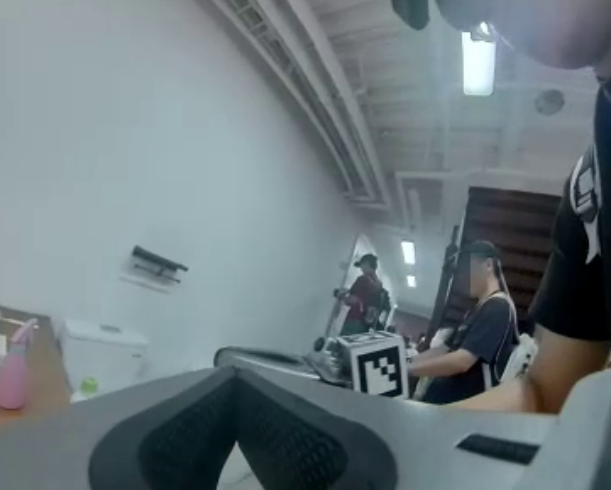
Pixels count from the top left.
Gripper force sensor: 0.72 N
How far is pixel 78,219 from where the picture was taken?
72.6 centimeters.
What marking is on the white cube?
A black and white square code
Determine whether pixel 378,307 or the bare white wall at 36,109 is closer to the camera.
The bare white wall at 36,109.
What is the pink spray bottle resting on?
The pink spray bottle is on a brown surface.
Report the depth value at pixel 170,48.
90.3 centimeters.
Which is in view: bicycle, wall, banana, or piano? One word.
Wall
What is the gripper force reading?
The gripper force sensor reads 0.72 N.
